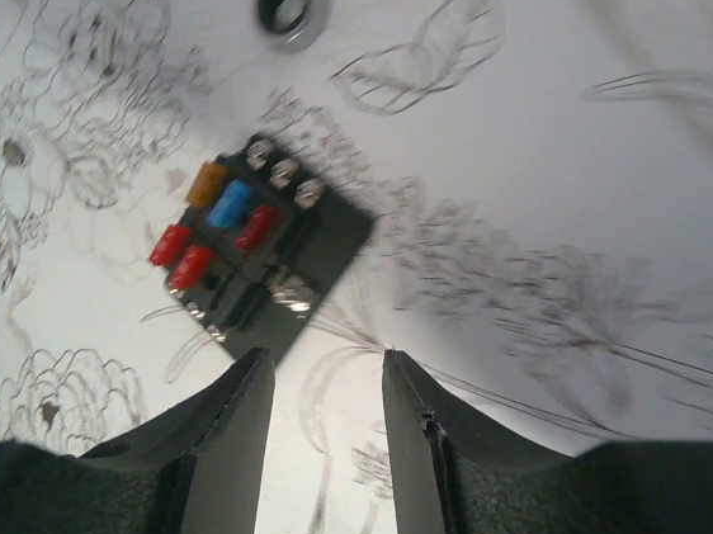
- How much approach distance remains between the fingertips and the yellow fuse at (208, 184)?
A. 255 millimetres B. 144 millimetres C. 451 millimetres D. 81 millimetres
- D. 81 millimetres
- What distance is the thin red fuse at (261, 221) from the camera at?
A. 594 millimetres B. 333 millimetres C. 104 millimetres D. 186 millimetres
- D. 186 millimetres
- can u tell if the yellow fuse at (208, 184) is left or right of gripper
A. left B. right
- A. left
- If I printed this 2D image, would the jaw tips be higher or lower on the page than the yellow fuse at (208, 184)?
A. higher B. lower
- B. lower
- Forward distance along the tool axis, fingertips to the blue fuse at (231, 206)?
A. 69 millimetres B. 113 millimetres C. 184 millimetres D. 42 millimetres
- A. 69 millimetres
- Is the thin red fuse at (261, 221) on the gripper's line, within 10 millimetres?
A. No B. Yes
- A. No
